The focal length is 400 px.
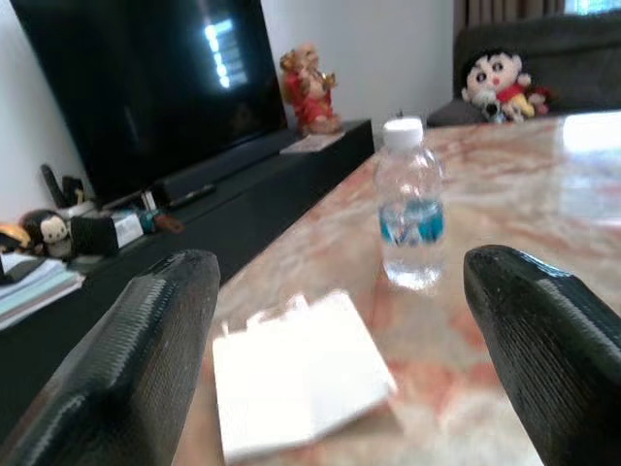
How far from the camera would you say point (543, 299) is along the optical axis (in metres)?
0.070

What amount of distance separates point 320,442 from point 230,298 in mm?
195

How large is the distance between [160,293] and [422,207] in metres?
0.278

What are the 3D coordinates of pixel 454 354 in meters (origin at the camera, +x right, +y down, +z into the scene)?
(0.097, 0.086, 0.273)

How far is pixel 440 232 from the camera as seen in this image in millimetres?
337

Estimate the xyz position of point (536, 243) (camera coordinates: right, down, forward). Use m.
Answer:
(0.215, 0.011, 0.381)

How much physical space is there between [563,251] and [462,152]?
37.7 centimetres

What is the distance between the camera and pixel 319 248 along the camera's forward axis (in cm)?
46.4

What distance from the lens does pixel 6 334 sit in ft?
2.635

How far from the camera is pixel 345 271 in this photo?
15.83 inches

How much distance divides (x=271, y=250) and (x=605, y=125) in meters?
0.634

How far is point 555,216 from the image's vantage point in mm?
420

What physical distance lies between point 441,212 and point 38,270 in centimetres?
91.4

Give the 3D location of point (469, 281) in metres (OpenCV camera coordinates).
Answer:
(0.040, 0.013, 0.100)

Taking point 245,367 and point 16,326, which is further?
point 16,326

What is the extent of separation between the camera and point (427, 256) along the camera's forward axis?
0.341 m

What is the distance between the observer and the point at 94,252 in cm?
101.6

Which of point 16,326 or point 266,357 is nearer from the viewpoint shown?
point 266,357

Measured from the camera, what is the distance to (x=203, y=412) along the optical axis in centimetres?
27.0

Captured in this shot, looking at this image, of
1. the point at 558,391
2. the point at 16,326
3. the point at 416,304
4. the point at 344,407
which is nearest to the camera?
the point at 558,391

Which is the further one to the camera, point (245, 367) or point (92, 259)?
point (92, 259)

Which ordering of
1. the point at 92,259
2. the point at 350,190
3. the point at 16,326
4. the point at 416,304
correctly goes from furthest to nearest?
the point at 92,259
the point at 16,326
the point at 350,190
the point at 416,304

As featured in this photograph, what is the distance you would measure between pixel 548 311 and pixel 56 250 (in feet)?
4.288
